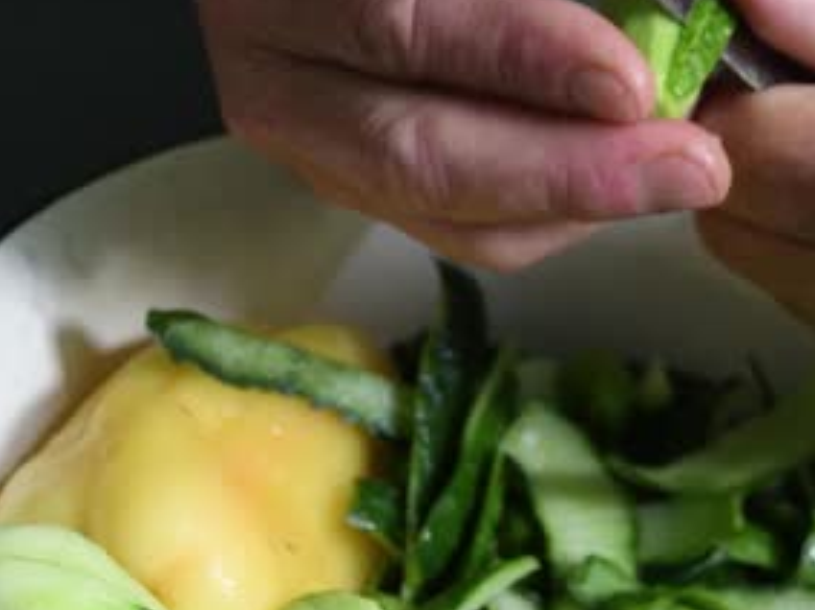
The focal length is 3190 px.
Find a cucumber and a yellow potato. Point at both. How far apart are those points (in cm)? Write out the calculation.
Cucumber: at (50, 599), depth ≈ 59.3 cm
Yellow potato: at (211, 493), depth ≈ 63.5 cm
Difference across the image ≈ 3.0 cm
Depth difference = 63.5 - 59.3 = 4.2 cm
Total distance = sqrt(difference across the image^2 + depth difference^2) = sqrt(3.0^2 + 4.2^2) = 5.2 cm
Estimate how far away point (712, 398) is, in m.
0.72
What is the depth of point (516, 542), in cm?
67.3
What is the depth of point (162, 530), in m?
0.63
